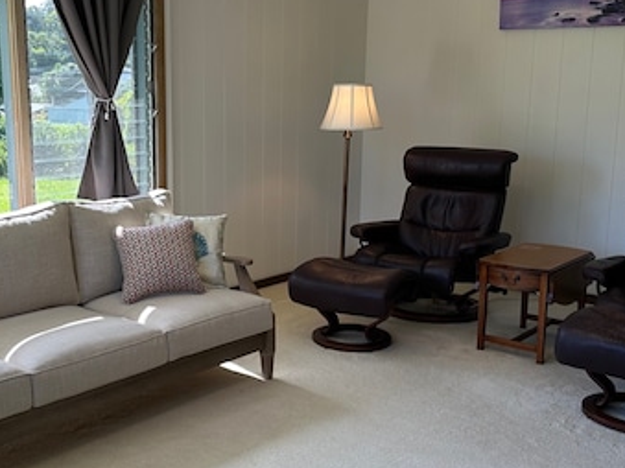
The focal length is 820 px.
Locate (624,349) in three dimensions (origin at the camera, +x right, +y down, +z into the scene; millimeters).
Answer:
(1292, 483, 3569)

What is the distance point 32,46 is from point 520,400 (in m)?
3.07

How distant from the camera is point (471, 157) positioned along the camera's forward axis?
5358 millimetres

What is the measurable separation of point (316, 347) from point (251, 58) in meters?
2.06

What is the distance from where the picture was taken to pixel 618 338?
11.9 feet

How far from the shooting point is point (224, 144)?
539cm

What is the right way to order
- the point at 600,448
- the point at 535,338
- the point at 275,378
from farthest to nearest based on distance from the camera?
the point at 535,338
the point at 275,378
the point at 600,448

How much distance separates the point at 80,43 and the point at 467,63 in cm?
293

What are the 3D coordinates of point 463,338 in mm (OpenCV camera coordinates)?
(879, 613, 4916)

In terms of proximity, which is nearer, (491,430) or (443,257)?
(491,430)

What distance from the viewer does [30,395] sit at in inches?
117

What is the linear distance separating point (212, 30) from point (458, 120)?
78.6 inches

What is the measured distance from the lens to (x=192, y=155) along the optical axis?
5.20 meters

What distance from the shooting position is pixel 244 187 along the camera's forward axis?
18.4 ft

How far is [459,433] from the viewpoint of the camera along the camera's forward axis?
3579 millimetres

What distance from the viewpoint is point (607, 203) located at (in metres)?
5.58

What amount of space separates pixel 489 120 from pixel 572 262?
1.64 metres

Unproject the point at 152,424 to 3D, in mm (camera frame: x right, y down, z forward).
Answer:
(-706, 840, 3531)

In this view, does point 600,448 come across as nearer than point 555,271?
Yes

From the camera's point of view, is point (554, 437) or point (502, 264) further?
point (502, 264)

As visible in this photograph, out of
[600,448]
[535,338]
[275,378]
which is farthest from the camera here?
[535,338]

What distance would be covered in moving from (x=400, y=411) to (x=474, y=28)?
127 inches

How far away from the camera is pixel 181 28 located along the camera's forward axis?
196 inches
